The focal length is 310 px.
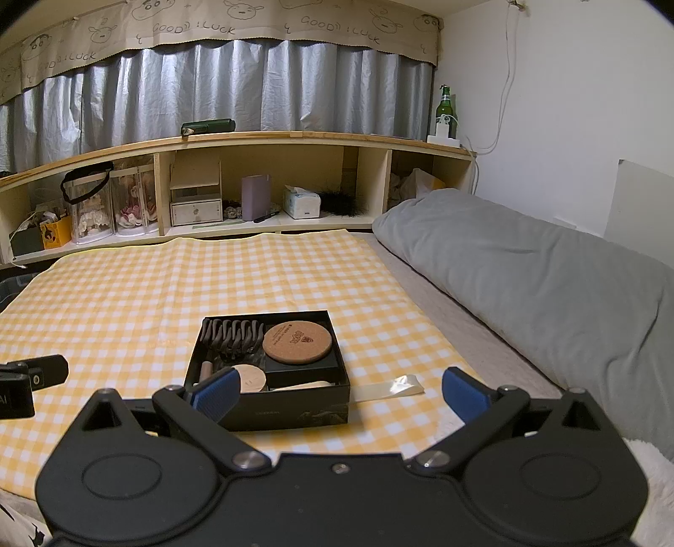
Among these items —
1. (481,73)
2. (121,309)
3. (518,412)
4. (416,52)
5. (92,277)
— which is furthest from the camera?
(416,52)

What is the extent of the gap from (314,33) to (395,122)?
1.623 ft

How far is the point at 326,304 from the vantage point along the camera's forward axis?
2.041 ft

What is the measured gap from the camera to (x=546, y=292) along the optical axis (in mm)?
493

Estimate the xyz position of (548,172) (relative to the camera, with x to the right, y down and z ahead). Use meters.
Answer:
(0.583, -0.342, 0.711)

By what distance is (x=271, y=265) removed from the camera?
0.73 m

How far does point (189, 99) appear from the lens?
876 mm

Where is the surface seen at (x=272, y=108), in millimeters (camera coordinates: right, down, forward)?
(-265, -674, 985)

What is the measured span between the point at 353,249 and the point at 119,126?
0.96 meters

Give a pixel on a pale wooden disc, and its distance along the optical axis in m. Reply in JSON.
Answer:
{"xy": [253, 377], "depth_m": 0.388}

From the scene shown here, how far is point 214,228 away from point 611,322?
0.98m

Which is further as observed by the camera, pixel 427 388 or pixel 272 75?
pixel 272 75

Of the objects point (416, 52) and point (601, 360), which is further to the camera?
point (416, 52)

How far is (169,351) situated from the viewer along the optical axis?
1.506ft

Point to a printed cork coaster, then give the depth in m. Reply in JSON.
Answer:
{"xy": [297, 341], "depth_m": 0.425}

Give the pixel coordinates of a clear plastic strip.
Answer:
(396, 385)

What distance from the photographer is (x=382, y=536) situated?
37mm

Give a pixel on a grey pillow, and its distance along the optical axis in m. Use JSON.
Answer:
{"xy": [527, 286], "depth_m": 0.525}

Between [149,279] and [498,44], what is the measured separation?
4.208 ft

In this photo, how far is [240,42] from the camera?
0.81m

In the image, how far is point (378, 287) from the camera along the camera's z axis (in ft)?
2.27
